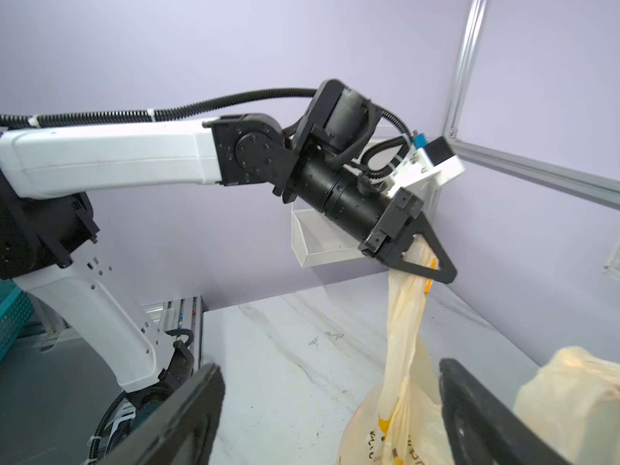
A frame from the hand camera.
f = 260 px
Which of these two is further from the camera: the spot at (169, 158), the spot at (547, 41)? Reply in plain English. The spot at (547, 41) is the more distant one.
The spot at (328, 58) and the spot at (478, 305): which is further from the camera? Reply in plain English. The more distant is the spot at (478, 305).
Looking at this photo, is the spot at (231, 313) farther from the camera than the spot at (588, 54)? yes
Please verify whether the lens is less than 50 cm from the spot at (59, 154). yes
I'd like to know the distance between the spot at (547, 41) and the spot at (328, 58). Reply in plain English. They're about 45.7 cm apart.
